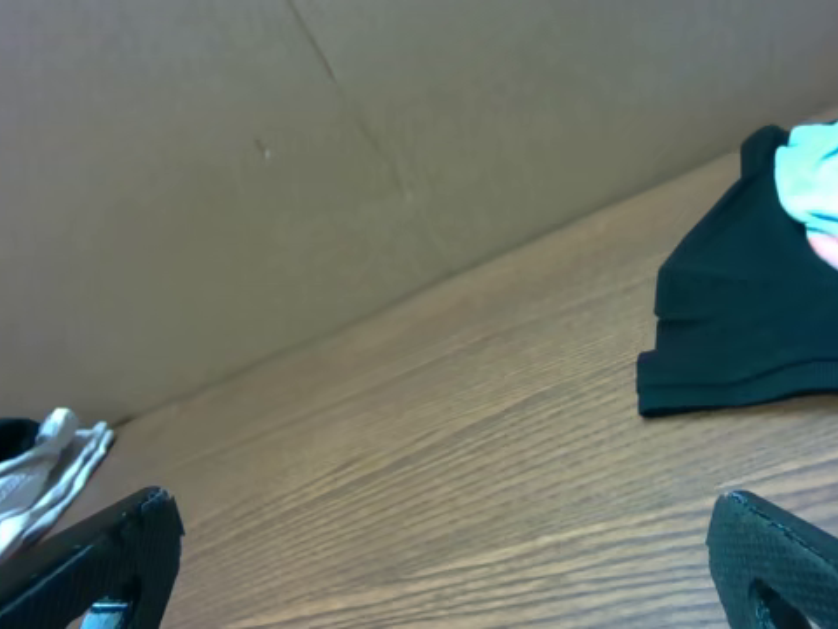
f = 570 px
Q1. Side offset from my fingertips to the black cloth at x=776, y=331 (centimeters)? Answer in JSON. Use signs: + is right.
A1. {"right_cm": 18.9}

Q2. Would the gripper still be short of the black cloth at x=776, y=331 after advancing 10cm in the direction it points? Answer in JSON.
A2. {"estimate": true}

